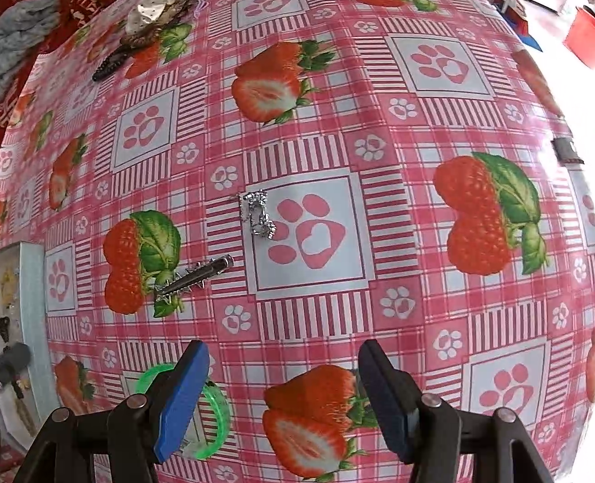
Is the strawberry-print table near (427, 114) less than 80mm out from the lens?
No.

What is the depth value of point (214, 419), in millimetres? Just the number.
156

Measure point (426, 320) to the strawberry-print table near (427, 114), straight line. Give it in millimetres. Just the number.
132

Estimate the camera's range to point (379, 372). Give it in millimetres. Just the number.
84

Depth estimate for point (400, 208), please. Give it in millimetres. Just the number.
154

How far is point (406, 480) from me, looking through this camera, in millimetres? Just the number.
124

At what distance from the camera does point (426, 320) appear, in millimetres? Just the number.
142

